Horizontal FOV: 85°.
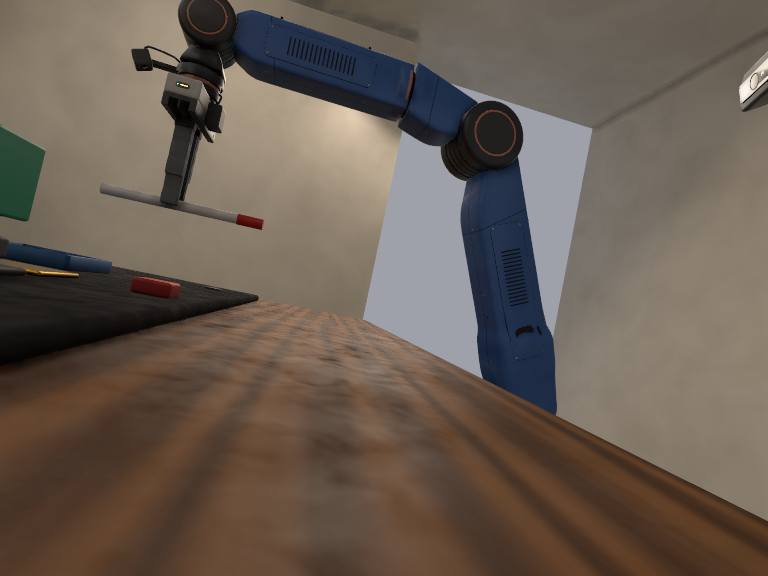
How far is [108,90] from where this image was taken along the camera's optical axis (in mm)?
2290

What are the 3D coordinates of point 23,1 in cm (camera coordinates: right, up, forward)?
(-190.4, 151.3, 221.5)

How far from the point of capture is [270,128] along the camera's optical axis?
8.044 feet

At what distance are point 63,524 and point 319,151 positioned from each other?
8.480 ft

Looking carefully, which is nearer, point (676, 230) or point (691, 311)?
point (691, 311)

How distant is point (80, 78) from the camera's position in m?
2.265

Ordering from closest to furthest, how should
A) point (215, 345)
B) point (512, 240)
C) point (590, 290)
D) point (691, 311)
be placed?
point (215, 345) → point (512, 240) → point (691, 311) → point (590, 290)

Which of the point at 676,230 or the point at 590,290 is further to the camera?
the point at 590,290

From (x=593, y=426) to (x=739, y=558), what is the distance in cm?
286.3

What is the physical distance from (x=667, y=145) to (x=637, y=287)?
0.874 metres

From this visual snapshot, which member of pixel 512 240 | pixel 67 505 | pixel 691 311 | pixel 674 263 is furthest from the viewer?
pixel 674 263

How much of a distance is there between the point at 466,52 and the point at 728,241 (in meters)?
1.840

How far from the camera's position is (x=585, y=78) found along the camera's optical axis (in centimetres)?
270.5

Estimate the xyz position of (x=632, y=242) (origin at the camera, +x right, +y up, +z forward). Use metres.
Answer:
(1.561, 0.286, 2.635)

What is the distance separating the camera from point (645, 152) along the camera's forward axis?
2689 mm

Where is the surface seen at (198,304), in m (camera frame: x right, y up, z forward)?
(-0.225, -0.020, 0.508)

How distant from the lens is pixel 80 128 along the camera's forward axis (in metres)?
2.264

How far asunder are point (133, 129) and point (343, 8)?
1.410 metres

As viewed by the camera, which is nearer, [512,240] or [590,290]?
[512,240]

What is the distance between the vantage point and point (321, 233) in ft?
8.220

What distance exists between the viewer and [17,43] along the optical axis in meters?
2.209

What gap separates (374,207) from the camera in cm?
256.7

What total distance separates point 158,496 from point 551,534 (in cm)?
11.6
